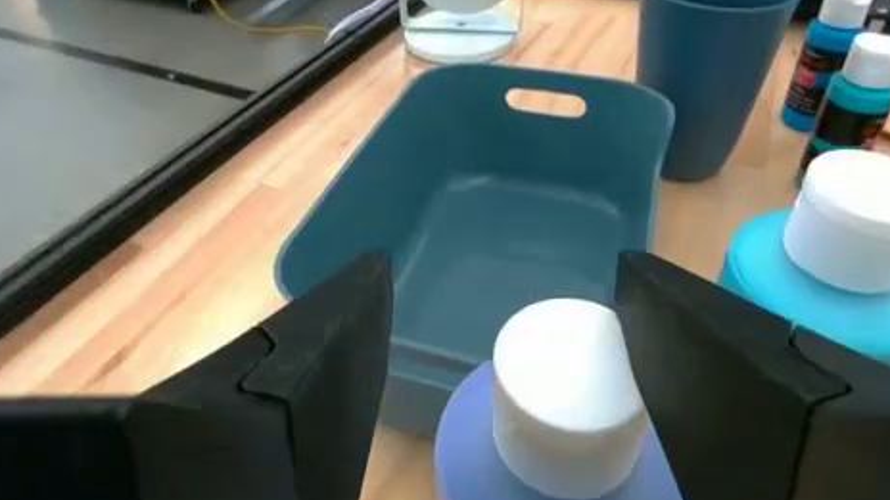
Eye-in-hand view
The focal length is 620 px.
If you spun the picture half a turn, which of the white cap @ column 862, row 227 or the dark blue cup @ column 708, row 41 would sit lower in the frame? The dark blue cup
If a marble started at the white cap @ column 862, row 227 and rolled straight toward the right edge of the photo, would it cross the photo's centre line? No
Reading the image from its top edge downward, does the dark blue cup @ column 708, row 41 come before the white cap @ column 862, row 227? Yes
